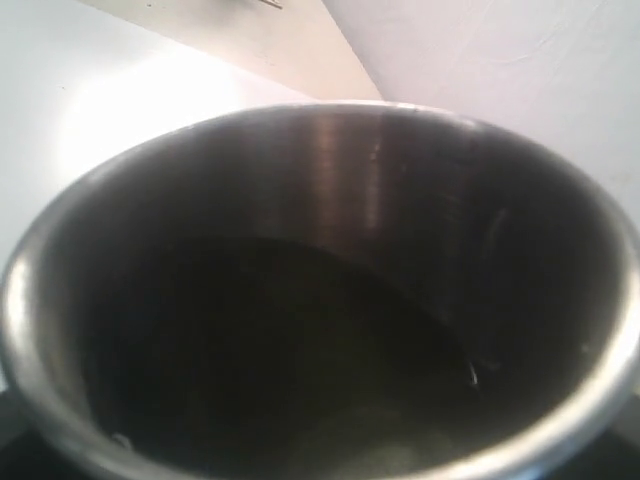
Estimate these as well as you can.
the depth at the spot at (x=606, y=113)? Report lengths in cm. 66.3 cm
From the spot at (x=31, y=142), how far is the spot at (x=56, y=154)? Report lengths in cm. 2.5 cm
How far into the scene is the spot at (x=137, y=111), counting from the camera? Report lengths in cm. 60.2 cm
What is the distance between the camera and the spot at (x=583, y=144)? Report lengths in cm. 68.0 cm
